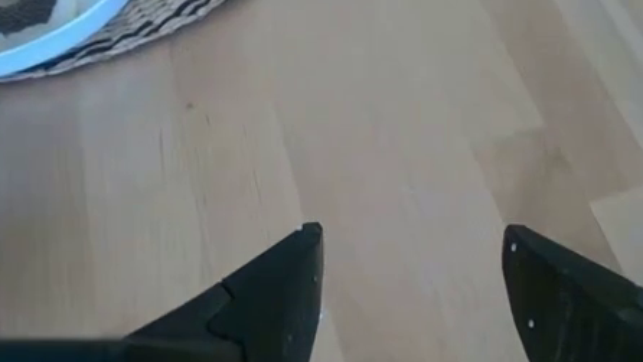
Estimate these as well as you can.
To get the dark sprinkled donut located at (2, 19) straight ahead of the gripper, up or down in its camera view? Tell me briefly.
Up from the camera's view.
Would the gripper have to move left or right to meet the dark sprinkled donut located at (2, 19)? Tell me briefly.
Left, that's it.
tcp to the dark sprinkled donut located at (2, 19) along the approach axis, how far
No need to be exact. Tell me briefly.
About 13 cm.
